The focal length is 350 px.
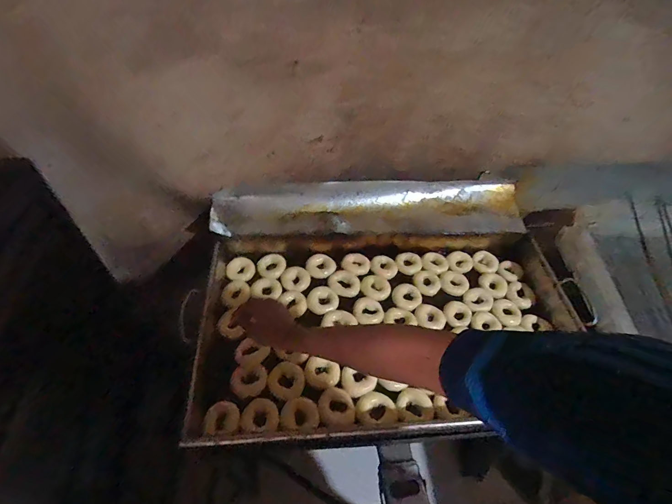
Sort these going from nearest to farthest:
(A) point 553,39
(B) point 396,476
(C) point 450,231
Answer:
(A) point 553,39 < (B) point 396,476 < (C) point 450,231

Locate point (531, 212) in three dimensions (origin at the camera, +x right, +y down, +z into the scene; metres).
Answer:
(0.615, -0.123, 1.110)

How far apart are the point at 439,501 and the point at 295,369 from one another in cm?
102.5

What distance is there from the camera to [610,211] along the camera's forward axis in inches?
40.36

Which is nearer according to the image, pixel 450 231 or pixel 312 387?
pixel 312 387

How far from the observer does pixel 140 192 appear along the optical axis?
85.2cm

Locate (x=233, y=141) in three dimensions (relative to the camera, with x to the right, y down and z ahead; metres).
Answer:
(-0.235, -0.252, 0.808)

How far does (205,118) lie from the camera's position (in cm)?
76.2

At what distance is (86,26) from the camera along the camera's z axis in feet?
2.006

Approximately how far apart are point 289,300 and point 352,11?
0.618 m

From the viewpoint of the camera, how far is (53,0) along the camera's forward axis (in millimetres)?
579

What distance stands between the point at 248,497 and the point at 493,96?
138.5 centimetres

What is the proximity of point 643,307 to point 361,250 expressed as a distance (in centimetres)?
79.6

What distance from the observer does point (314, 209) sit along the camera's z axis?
0.946 metres

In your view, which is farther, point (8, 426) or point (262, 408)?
point (8, 426)

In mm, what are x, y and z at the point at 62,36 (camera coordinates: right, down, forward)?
(-481, -378, 620)

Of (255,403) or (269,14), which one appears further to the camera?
(255,403)

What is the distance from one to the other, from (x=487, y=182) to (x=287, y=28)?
2.121 feet

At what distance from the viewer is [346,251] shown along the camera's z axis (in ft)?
3.177

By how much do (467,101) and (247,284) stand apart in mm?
692

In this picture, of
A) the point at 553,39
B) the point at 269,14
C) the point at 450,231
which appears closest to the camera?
the point at 269,14

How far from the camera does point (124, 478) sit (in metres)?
1.000

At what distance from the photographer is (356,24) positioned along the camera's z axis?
64.3cm
